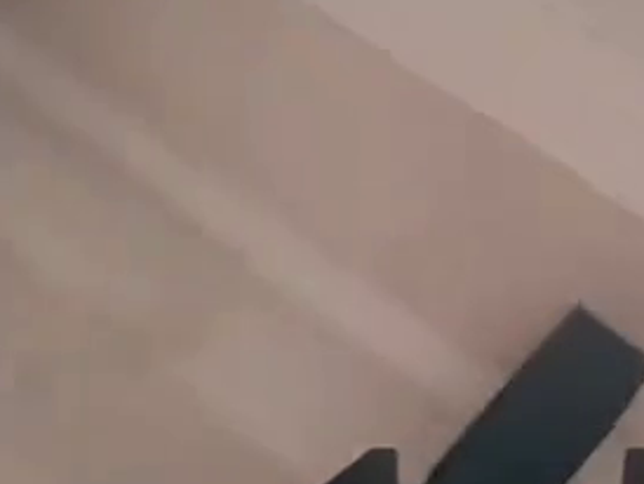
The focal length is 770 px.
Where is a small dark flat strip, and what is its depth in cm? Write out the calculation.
Position in the image: (527, 435)
Edges: (489, 405), (570, 476)
Span in the image = sqrt((570 - 489)**2 + (476 - 405)**2) = 108 px
Actual span ~ 2.2 cm
Distance from the camera = focal length * actual span / span in the image = 770 * 2.2 / 108 = 15.7 cm
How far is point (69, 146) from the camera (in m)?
0.191
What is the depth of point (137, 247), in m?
0.188
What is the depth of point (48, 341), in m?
0.188
